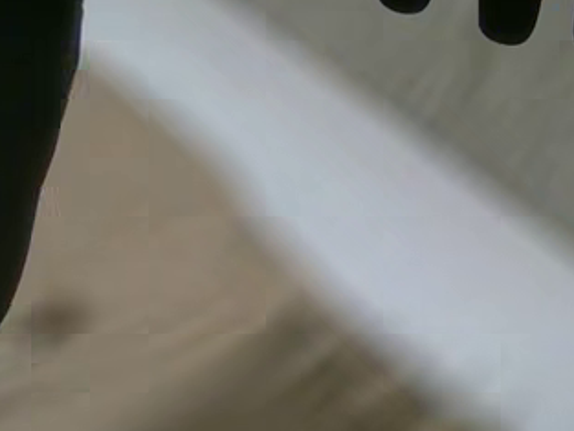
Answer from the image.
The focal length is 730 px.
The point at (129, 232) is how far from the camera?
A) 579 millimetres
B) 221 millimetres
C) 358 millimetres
C) 358 millimetres
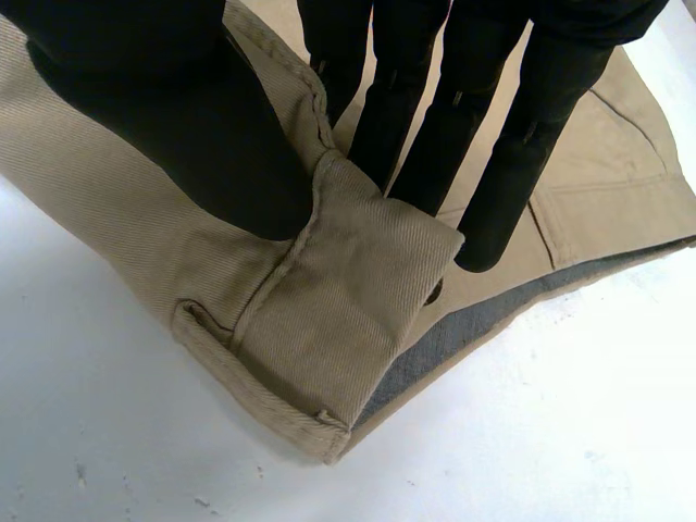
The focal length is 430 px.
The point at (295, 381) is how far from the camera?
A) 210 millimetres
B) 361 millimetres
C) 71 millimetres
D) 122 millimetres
D) 122 millimetres
